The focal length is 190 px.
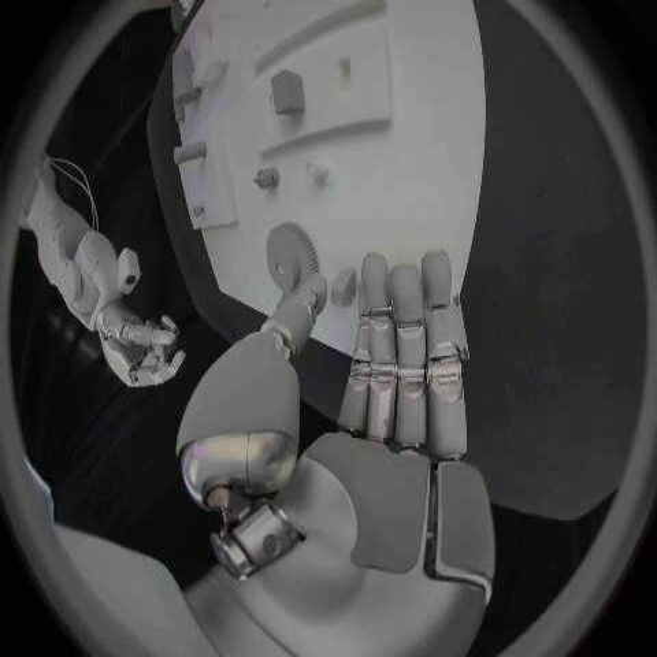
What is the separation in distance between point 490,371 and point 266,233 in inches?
9.18

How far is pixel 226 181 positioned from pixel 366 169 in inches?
6.26

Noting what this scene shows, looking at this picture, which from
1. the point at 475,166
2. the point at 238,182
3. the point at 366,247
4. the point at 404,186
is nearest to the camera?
the point at 475,166

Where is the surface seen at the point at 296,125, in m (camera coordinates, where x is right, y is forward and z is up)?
(-0.025, 0.098, 0.112)

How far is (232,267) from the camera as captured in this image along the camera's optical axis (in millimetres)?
254

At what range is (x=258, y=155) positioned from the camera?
0.133m

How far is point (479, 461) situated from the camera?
0.165 m

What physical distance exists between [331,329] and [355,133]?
13.6 centimetres

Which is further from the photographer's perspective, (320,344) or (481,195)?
(320,344)

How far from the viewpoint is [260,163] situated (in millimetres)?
137

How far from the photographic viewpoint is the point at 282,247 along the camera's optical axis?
0.507 feet

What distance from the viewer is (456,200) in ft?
0.262

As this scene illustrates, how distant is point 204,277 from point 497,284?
49.0 centimetres

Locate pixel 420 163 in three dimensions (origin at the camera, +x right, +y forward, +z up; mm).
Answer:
(50, 81, 74)

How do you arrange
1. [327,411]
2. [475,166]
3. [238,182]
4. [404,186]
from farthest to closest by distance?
[327,411] → [238,182] → [404,186] → [475,166]

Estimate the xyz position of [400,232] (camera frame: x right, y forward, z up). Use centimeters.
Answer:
(4.3, 10.7, 4.9)

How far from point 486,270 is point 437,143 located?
68 mm

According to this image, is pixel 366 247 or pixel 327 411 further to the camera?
pixel 327 411

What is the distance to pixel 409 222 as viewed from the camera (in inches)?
3.99

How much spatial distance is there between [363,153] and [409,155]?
29mm

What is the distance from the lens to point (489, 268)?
89 mm

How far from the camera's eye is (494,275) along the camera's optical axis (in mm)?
89

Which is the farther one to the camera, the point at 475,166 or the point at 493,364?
the point at 493,364
